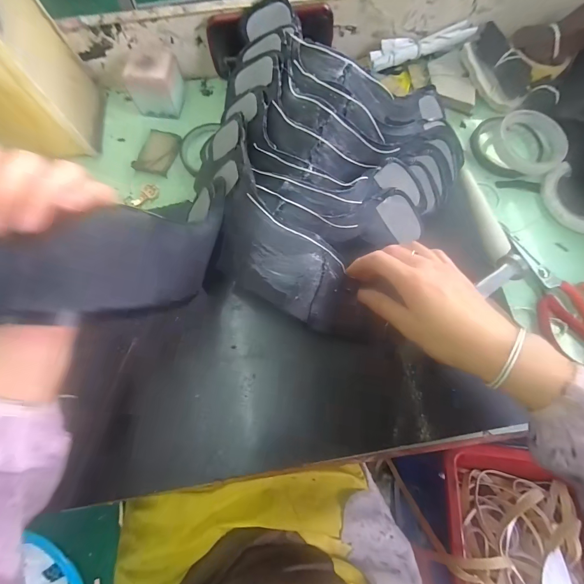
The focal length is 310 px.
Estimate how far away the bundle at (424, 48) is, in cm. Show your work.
Endpoints: (369, 59), (479, 28)
Physical size ≈ 16.0 cm
Size in the image = √((479 - 369)² + (59 - 28)²) = 114 px
Depth = focal length × physical size / size in the image = 310 × 16.0 / 114 = 43.5 cm
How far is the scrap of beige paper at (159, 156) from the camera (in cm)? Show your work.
Endpoints: (170, 132), (147, 173)
Physical size ≈ 6.2 cm
Size in the image = √((170 - 147)² + (173 - 132)²) = 47 px
Depth = focal length × physical size / size in the image = 310 × 6.2 / 47 = 40.9 cm
